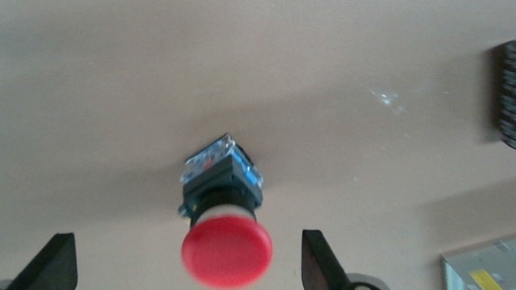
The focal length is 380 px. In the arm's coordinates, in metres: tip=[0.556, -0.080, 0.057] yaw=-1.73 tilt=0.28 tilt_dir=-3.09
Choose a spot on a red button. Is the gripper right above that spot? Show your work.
Red button: at (226, 250)
Going straight down, the gripper lands at: (191, 240)
Gap right in the image ≈ 0.014 m
Gap up in the image ≈ -0.001 m
Image right, in the arm's axes = (cos(yaw), sin(yaw)) = (cos(-1.73), sin(-1.73)) = (-0.159, -0.987)
Image up, in the arm's axes = (-sin(yaw), cos(yaw)) = (0.987, -0.159)
Move = gap right * image right + gap up * image up = 0.014 * (-0.159, -0.987) + (-0.001) * (0.987, -0.159) = (-0.003, -0.014) m
New position = tip + move = (0.556, -0.080) + (-0.003, -0.014) = (0.553, -0.094) m
Length of the move = sqrt((-0.003)^2 + (-0.014)^2) = 0.014 m
Lined up (within 0.02 m)? 0.014 < 0.02, so yes
